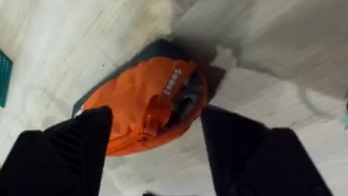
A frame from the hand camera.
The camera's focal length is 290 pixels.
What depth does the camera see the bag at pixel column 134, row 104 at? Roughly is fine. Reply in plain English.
Estimated at 22 centimetres.
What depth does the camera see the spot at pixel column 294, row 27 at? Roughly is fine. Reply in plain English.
Estimated at 21 centimetres.
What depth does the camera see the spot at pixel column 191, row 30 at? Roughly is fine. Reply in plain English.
Estimated at 25 centimetres.
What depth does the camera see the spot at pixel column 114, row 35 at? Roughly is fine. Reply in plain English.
Estimated at 30 centimetres.
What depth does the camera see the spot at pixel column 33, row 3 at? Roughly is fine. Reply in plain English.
Estimated at 33 centimetres.
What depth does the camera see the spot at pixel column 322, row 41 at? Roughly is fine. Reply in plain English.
Estimated at 20 centimetres.
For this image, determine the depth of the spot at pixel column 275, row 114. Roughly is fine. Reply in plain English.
Somewhere near 26 centimetres.
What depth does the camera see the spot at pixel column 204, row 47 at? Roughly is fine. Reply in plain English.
Its depth is about 25 centimetres.
